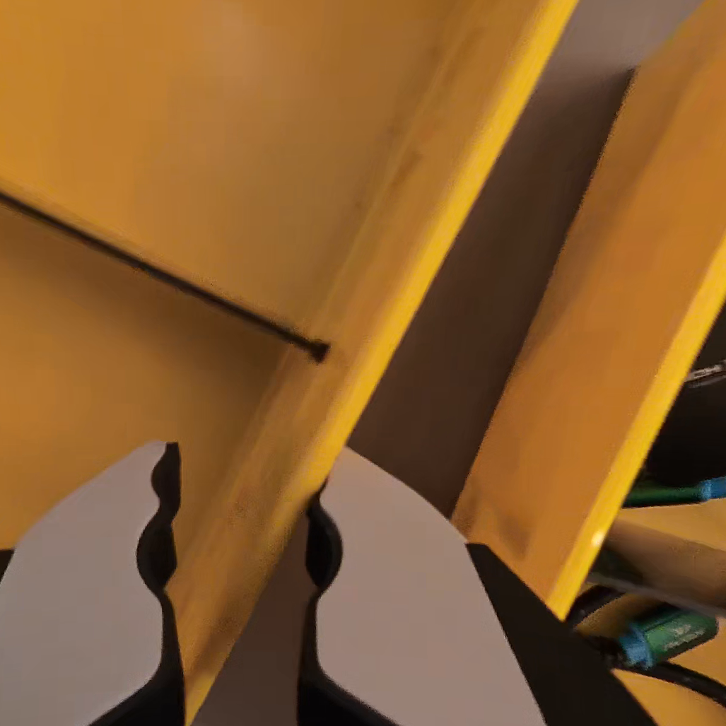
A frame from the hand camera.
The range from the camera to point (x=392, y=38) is 20.3cm.
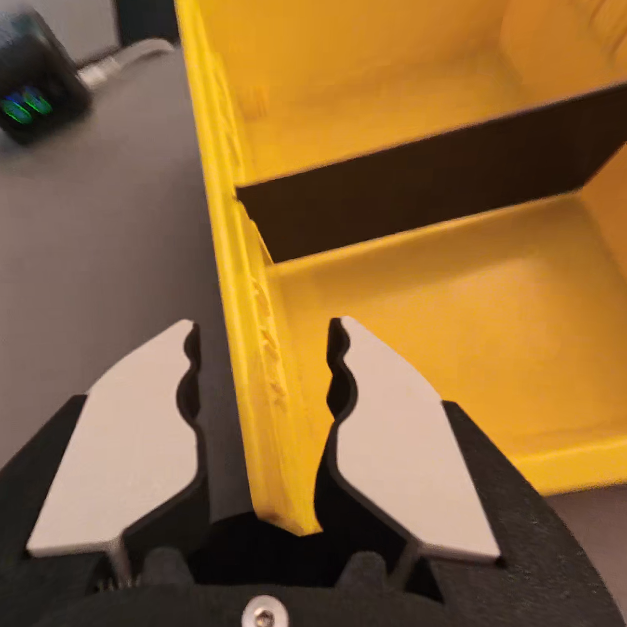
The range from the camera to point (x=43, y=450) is 6.9cm.
